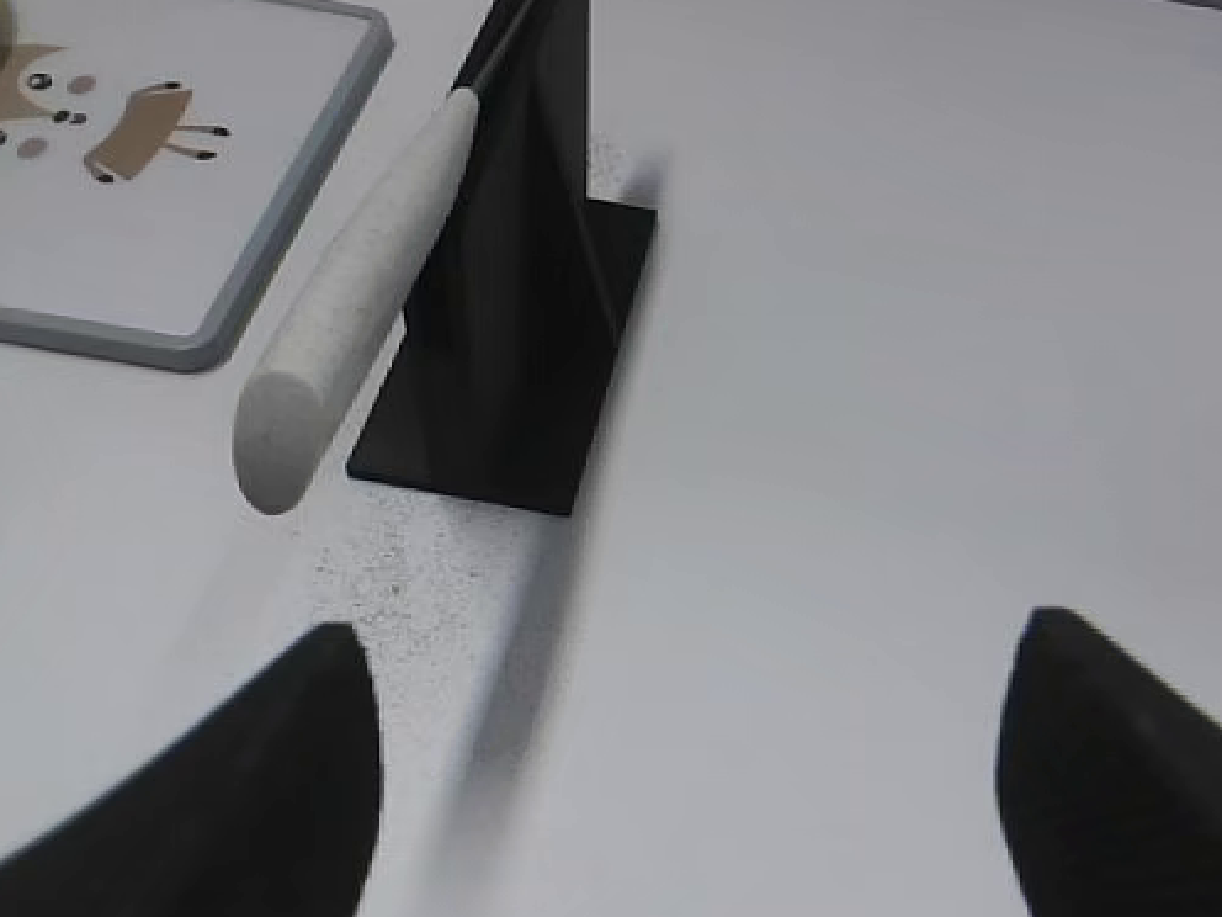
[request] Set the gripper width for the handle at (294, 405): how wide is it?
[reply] Around 1.9 centimeters, I'd say.
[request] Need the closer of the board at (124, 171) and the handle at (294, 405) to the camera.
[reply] The handle sits closer.
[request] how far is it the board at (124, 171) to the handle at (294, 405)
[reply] Somewhere around 29.8 centimeters.
